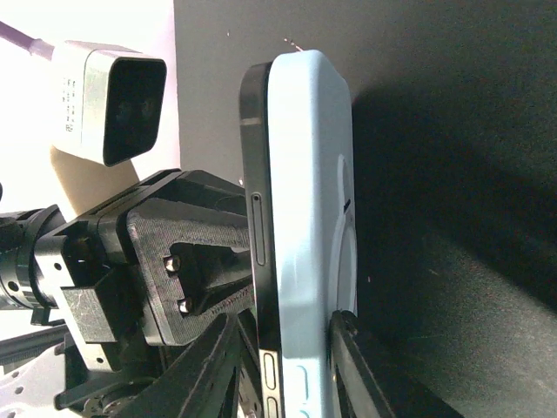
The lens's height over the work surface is nine centimetres.
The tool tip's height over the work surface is six centimetres.
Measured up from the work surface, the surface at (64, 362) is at sixteen centimetres.
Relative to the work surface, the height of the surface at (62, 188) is twelve centimetres.
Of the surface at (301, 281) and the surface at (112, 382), the surface at (301, 281) is lower.
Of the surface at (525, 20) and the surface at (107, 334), the surface at (107, 334) is higher.
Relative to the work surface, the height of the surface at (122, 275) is ten centimetres.
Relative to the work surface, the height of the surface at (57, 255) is twelve centimetres.
